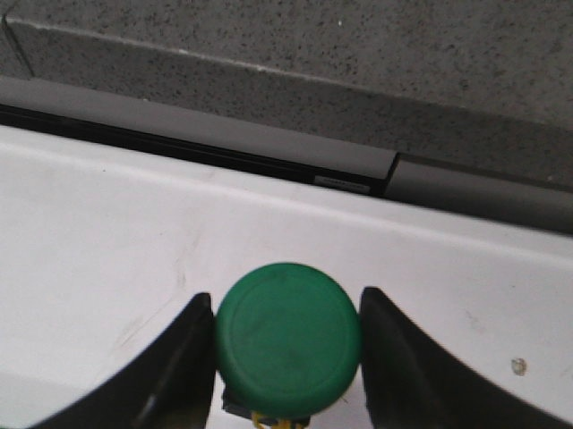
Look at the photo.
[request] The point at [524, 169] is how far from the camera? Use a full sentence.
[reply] From the lens, the point at [524, 169] is about 24.0 cm away.
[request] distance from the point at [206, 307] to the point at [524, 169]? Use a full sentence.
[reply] Measured in 3D, the distance from the point at [206, 307] to the point at [524, 169] is 20.7 cm.
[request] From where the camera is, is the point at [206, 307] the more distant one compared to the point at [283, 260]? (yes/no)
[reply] no
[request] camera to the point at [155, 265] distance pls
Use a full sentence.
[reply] Seen from the camera, the point at [155, 265] lies at a depth of 26.8 cm.
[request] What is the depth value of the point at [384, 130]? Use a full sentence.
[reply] The point at [384, 130] lies at roughly 23.8 cm from the camera.
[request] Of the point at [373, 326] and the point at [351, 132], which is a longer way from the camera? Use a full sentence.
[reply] Comparing the point at [351, 132] and the point at [373, 326], the more distant object is the point at [351, 132].
